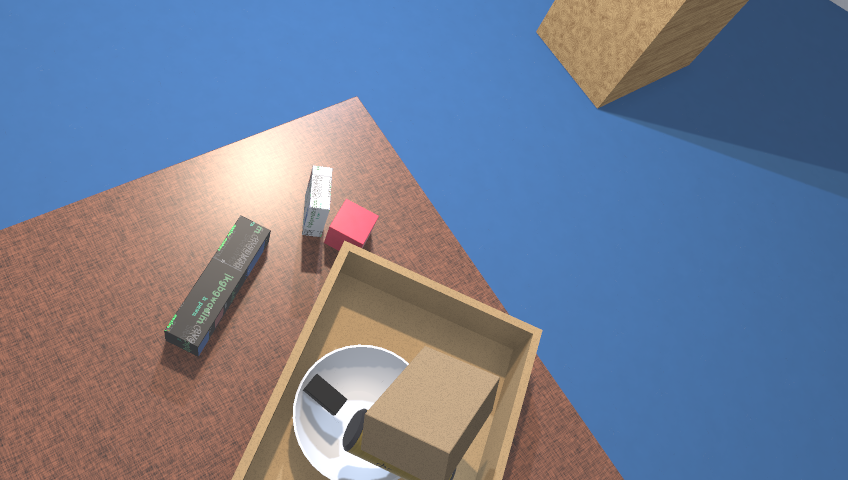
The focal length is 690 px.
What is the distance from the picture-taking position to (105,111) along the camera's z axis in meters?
2.038

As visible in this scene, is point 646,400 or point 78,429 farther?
point 646,400

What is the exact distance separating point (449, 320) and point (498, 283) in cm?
115.9

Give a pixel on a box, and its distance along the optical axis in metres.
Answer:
(429, 415), 0.779 metres

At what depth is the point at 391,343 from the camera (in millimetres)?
971

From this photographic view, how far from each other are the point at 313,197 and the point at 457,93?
159.0 centimetres

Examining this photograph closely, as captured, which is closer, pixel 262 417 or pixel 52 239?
pixel 262 417

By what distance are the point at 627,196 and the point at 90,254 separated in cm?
193.3

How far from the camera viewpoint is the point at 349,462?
0.877m

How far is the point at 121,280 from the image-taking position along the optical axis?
909mm

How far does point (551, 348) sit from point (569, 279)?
252 millimetres

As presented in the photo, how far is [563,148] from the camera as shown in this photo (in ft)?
8.095

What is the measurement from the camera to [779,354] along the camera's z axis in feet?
7.652

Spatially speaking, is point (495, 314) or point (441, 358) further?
point (495, 314)

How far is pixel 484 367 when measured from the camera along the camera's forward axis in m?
0.994

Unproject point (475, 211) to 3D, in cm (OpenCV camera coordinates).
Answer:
(16.6, -9.2, 224.5)

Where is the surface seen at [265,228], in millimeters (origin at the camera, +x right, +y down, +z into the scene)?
(-217, -16, 953)

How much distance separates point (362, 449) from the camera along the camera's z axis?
79.4 cm
